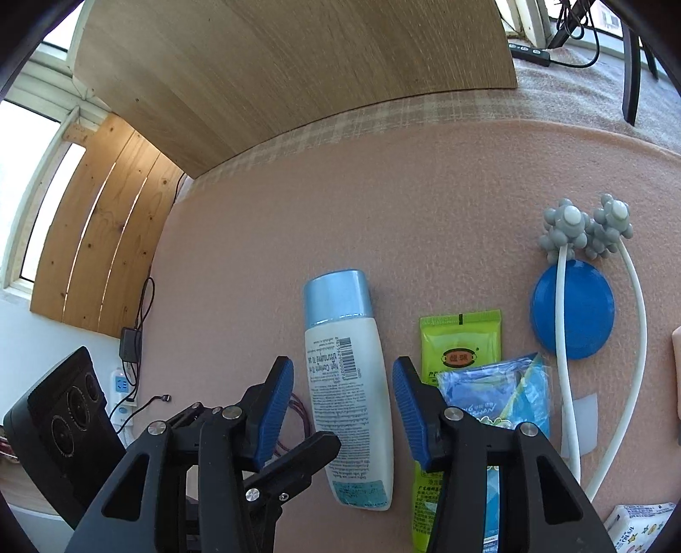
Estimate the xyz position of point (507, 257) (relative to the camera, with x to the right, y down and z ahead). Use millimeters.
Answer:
(93, -21, 125)

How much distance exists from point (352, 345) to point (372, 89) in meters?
0.236

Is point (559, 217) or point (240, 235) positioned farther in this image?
point (240, 235)

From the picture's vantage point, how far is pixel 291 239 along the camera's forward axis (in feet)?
0.723

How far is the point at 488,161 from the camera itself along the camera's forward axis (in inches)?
5.57

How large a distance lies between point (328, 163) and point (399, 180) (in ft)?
0.264

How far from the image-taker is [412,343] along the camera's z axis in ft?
0.475

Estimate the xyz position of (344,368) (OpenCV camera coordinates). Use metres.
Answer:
(0.001, 0.038, 0.133)

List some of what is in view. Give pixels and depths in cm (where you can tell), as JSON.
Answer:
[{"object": "bottle", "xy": [345, 349], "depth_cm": 13.5}, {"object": "wooden board", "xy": [298, 64]}, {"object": "blue plastic packet", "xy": [490, 383], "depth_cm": 10.3}, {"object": "tissue pack", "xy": [639, 528]}, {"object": "blue disc", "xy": [590, 315]}, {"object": "green sachet", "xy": [460, 340], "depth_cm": 12.5}]

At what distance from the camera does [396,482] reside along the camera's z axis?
12.5cm

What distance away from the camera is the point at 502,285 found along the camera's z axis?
4.90 inches

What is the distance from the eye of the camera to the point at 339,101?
0.221m

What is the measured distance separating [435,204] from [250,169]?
0.259 metres

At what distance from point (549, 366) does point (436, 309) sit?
7.3cm

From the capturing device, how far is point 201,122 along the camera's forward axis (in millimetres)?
284

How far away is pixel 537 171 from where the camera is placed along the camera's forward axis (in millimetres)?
121

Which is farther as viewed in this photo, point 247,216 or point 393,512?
point 247,216

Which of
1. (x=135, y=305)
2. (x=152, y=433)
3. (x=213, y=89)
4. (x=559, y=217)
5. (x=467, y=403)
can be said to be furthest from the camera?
(x=135, y=305)
